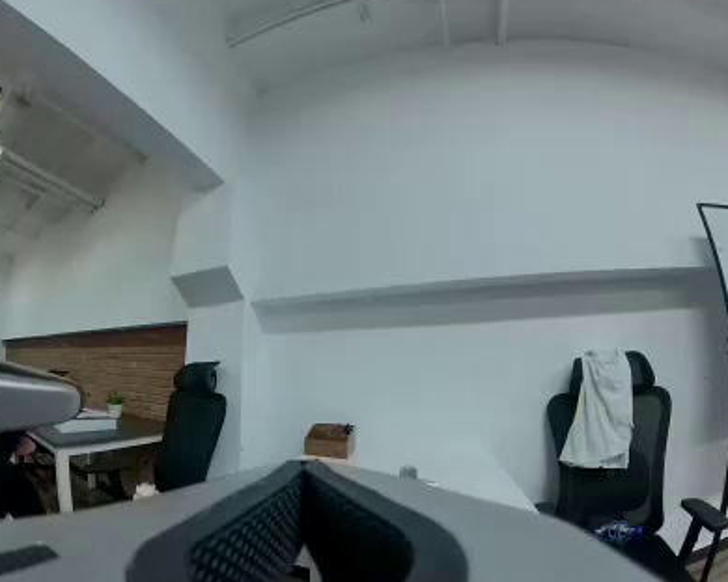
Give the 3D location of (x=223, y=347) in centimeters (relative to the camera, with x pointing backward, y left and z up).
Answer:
(-124.0, 68.5, -27.3)

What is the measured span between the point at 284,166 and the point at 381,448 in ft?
5.119

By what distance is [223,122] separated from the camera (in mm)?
1420

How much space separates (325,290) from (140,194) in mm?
1930

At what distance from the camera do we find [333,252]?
4.262 feet

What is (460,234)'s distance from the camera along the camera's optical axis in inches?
47.56

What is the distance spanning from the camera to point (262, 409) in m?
1.277

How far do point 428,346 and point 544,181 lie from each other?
91.4cm

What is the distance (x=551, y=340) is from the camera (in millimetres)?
1171

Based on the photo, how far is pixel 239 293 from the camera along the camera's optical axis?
4.183 feet

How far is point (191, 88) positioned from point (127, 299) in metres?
1.437

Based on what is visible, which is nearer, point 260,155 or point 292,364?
point 292,364

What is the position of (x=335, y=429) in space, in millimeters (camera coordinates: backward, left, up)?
(-1153, 112, -616)

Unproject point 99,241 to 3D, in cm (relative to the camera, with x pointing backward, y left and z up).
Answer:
(-184.0, 230.7, 52.9)

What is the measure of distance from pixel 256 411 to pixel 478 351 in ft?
3.543

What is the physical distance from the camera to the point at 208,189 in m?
1.375

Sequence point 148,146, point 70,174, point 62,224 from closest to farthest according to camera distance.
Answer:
point 148,146 → point 70,174 → point 62,224

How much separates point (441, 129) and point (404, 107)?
26.9cm

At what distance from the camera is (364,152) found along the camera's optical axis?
142.8 cm

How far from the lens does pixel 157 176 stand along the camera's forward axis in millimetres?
1856

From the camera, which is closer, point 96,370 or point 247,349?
point 247,349

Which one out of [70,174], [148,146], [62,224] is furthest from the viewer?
[62,224]

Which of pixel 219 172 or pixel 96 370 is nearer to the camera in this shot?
pixel 219 172
